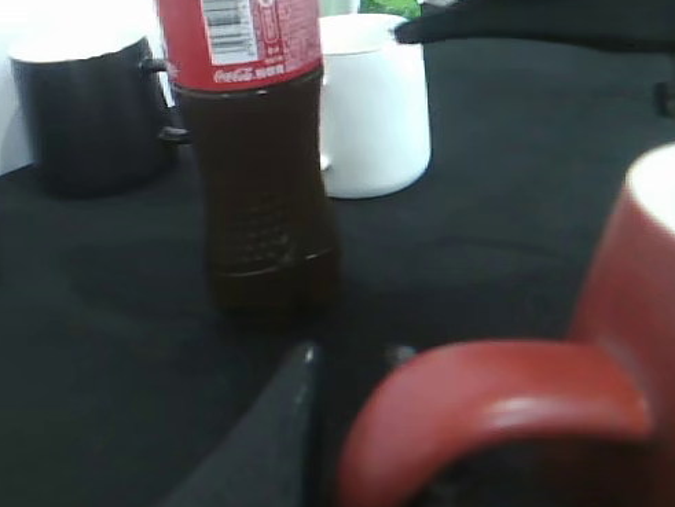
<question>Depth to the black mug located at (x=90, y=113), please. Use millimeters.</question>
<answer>387mm.</answer>
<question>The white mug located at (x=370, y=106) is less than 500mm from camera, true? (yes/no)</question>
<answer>Yes.</answer>
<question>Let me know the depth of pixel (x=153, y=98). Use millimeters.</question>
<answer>409mm.</answer>
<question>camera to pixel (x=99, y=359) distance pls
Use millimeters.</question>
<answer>277mm.</answer>
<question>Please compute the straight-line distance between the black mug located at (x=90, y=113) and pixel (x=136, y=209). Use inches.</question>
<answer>2.5in.</answer>
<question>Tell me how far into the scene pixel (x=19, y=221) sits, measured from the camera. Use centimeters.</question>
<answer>38.4cm.</answer>
